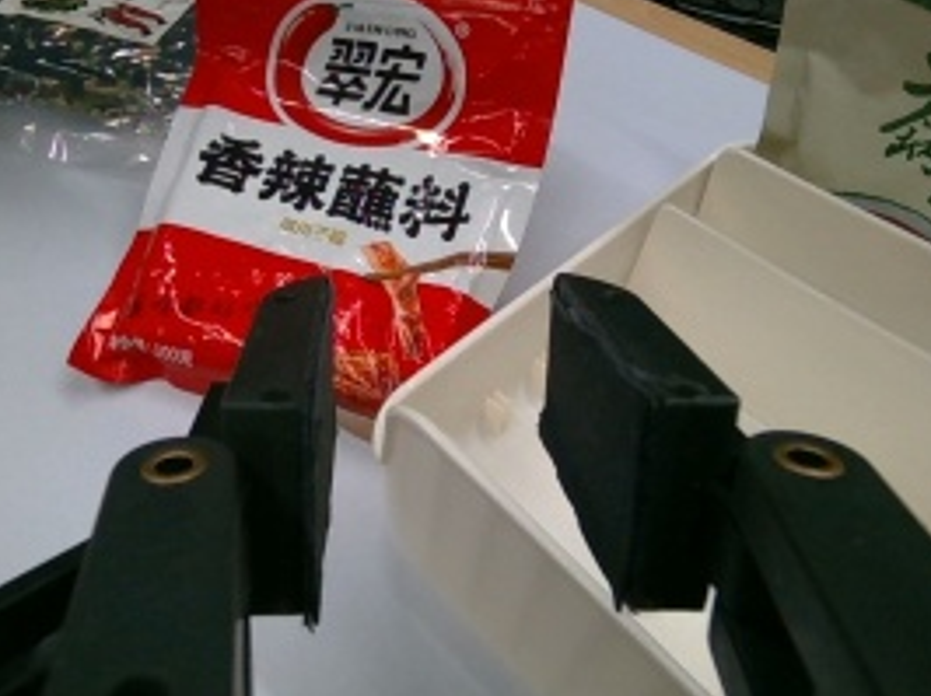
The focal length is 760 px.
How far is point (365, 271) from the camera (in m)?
0.287
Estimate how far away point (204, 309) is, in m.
0.286
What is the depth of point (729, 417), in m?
0.071
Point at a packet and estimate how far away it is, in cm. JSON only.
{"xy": [348, 169], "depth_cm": 30.0}
